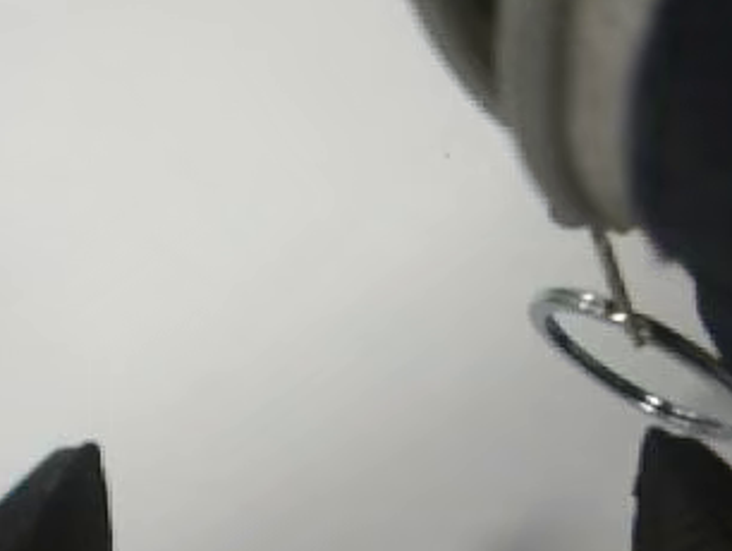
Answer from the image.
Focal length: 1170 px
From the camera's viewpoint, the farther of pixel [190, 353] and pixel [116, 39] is pixel [116, 39].
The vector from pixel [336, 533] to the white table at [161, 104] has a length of 12 cm.
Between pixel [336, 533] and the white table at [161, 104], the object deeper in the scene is the white table at [161, 104].
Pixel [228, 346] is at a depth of 24 cm.
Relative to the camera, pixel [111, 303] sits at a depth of 26 cm.
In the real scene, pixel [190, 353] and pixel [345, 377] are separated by 4 cm, point to point.
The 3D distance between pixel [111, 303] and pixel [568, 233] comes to 10 cm.
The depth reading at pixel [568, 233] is 23 cm.
